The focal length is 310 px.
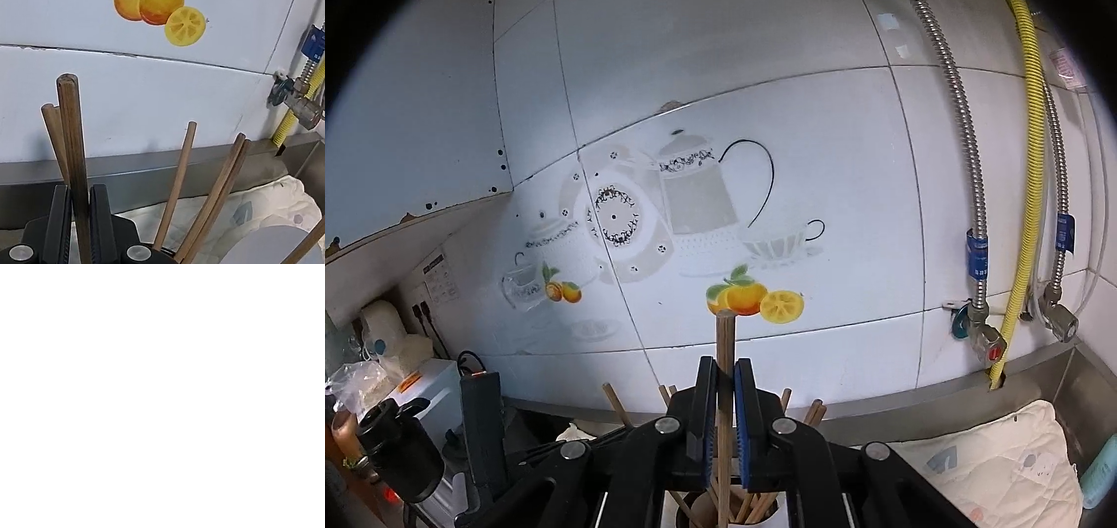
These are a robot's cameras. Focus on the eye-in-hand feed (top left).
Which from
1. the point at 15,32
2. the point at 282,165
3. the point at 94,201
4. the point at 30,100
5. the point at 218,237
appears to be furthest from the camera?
the point at 282,165

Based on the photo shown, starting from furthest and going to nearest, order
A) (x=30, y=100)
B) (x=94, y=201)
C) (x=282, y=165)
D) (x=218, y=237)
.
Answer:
(x=282, y=165) → (x=218, y=237) → (x=30, y=100) → (x=94, y=201)

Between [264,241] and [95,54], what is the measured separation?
196mm

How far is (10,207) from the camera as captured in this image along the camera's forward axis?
0.785 feet

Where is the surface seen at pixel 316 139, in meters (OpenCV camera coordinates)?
(0.335, 0.020, 0.595)

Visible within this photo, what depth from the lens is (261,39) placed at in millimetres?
328

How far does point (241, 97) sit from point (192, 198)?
0.467ft

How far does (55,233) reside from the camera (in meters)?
0.088

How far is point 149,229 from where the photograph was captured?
0.354 meters

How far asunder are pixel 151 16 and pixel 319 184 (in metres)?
0.556

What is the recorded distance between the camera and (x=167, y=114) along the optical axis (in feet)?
1.034

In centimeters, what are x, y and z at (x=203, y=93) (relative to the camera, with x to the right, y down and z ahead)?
(4.5, -4.0, 32.7)

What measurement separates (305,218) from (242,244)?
0.366 metres

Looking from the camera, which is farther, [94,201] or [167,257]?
[94,201]

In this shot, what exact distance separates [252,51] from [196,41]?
9.0cm

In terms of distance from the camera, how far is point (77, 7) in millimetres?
193

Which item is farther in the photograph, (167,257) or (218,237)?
(218,237)

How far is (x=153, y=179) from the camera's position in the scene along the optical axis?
32.5 cm

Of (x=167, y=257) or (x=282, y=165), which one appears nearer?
(x=167, y=257)

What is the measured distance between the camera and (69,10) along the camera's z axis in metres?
0.192

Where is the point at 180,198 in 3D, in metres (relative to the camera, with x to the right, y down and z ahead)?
(0.025, 0.083, 0.383)

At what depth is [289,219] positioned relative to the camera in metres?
0.503

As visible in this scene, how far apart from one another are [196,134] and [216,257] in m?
0.172
